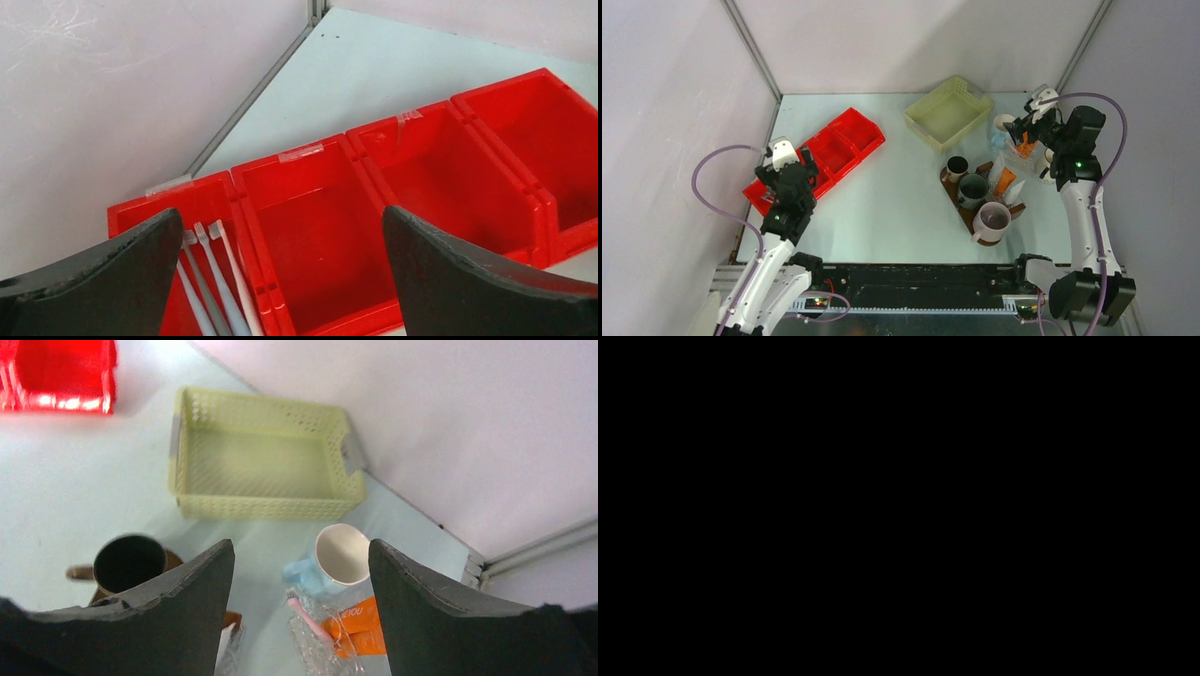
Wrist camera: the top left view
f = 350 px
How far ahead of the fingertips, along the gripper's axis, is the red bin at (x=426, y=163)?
approx. 19.4 cm
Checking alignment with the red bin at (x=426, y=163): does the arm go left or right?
right
